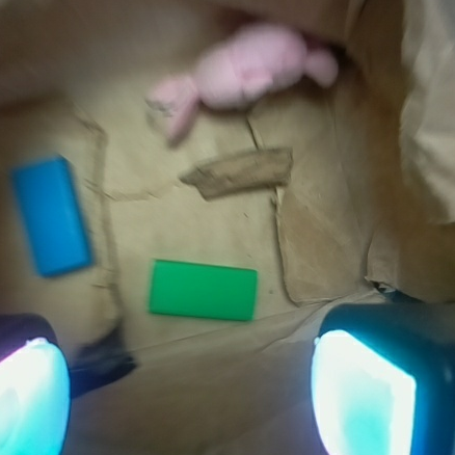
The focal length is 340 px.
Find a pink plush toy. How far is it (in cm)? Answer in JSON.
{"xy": [241, 72], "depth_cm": 17.8}
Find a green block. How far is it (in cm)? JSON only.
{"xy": [204, 290], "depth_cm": 19.5}
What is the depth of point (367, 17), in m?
0.133
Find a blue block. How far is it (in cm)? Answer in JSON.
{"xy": [51, 214], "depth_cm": 18.6}
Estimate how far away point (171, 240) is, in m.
0.207
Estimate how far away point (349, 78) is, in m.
0.196
